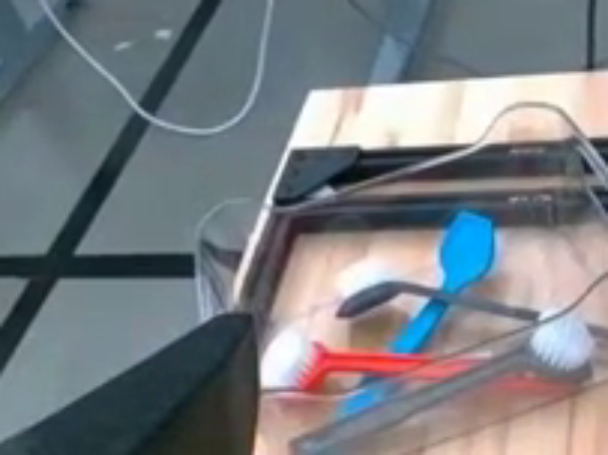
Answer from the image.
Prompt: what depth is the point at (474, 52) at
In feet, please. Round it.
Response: 8 feet.

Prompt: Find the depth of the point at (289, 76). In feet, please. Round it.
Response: 8 feet.

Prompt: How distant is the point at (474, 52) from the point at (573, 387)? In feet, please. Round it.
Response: 6 feet.

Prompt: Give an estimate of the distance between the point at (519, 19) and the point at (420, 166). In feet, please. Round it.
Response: 6 feet.

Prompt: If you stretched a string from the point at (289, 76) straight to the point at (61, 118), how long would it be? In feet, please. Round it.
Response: 2 feet.

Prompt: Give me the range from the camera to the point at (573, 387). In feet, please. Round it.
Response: 2 feet.

